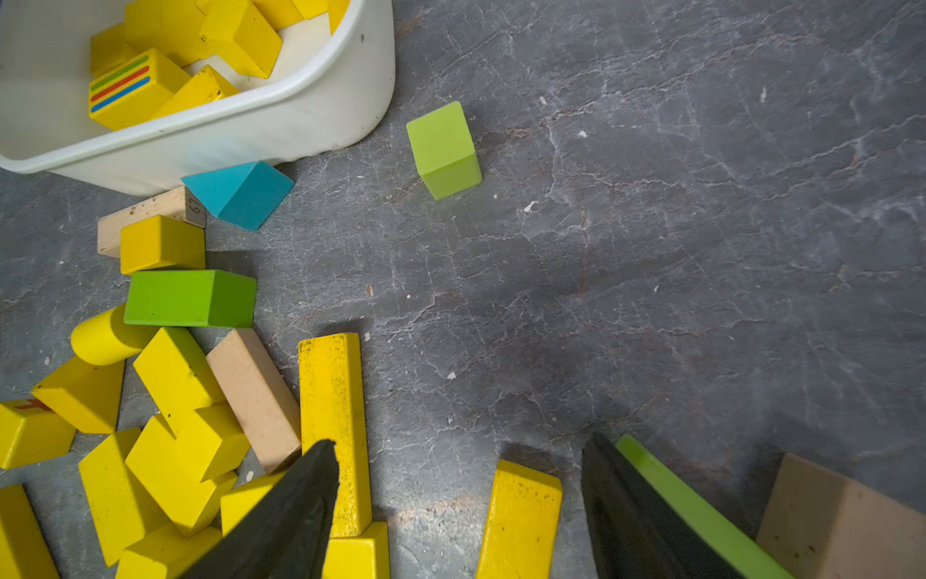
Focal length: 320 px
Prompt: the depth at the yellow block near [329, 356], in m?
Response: 0.173 metres.

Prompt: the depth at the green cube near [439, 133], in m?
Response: 0.164 metres.

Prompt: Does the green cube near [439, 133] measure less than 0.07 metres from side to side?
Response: Yes.

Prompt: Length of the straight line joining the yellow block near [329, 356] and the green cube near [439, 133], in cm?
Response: 12.2 centimetres.

